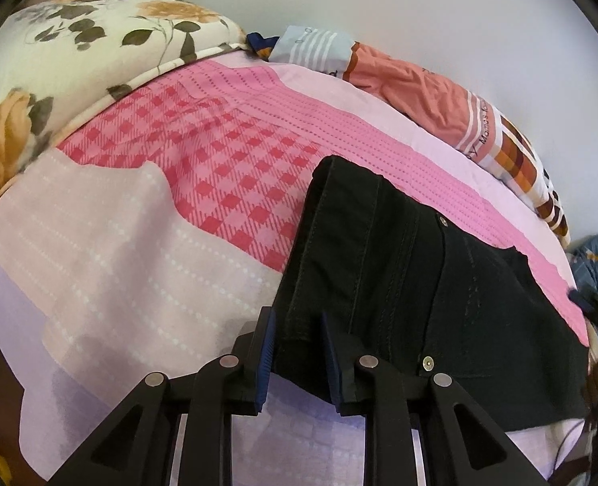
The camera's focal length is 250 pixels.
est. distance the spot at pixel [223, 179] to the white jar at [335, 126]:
not in the image
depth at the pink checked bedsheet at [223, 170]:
197 mm
